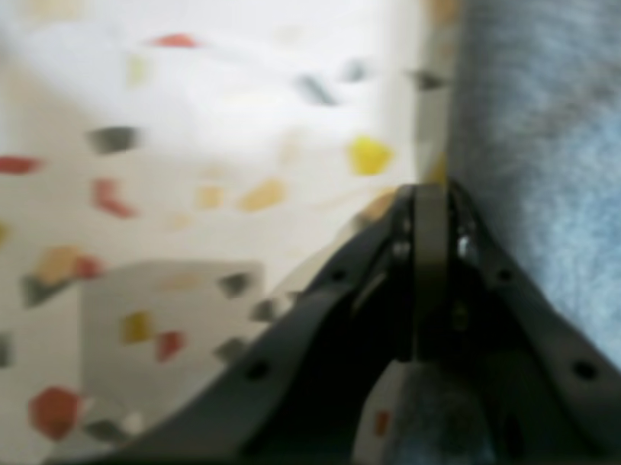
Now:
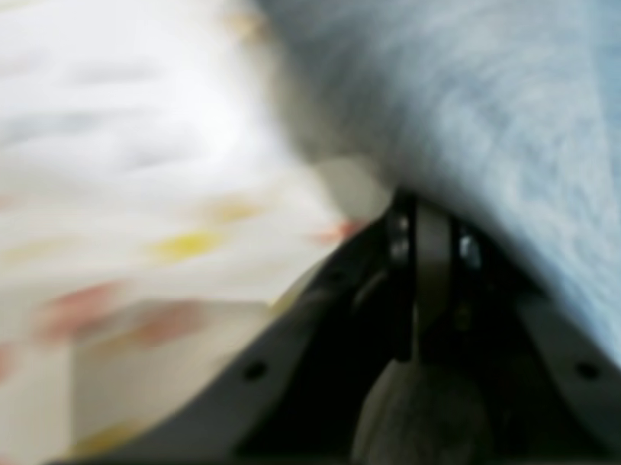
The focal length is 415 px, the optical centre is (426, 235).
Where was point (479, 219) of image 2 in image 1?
moved
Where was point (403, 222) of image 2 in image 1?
on the gripper
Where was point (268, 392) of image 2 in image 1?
on the gripper
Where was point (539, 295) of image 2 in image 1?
on the gripper
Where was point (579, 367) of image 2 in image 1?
on the gripper
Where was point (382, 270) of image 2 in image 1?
on the gripper
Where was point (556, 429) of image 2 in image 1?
on the gripper
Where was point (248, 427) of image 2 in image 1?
on the gripper
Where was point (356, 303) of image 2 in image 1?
on the gripper
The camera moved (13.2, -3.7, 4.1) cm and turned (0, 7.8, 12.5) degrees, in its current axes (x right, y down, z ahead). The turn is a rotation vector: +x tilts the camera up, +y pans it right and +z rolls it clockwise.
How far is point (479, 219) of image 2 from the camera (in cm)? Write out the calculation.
Same point in image 1: it moved, so can't triangulate
Depth by eye ≈ 9.9 cm
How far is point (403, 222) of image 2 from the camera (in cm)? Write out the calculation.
Same point in image 1: it moves with the camera, so can't triangulate
Depth by eye ≈ 9.8 cm
